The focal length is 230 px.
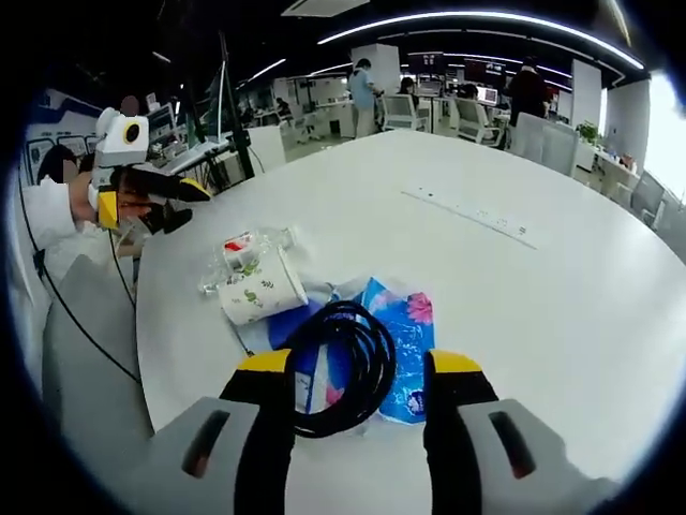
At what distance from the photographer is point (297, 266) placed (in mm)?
310

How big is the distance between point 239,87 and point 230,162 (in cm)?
376.5

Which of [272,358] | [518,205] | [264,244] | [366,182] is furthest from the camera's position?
[366,182]

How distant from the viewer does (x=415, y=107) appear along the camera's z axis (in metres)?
2.414

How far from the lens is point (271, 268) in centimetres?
20.3

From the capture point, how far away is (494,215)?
362 millimetres

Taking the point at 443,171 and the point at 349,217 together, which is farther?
the point at 443,171

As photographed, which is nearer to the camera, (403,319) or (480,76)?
(403,319)

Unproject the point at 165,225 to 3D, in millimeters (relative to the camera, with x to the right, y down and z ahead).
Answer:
(-518, -66, 458)

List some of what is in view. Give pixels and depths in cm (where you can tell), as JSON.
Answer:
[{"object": "tipped paper cup", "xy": [261, 288], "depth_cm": 19.8}, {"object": "blue patterned packet", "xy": [399, 341]}, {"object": "black cable coil", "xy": [341, 365]}]

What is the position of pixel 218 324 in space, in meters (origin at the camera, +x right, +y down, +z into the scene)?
(-0.173, 0.095, 0.238)

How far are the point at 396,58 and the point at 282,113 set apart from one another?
315.1 centimetres

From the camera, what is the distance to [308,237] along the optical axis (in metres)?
0.360

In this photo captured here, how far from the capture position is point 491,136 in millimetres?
2137

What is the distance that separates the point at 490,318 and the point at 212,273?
0.389 m

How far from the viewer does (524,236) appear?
307 millimetres

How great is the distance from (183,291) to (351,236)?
29.3 cm

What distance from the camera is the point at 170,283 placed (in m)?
0.305
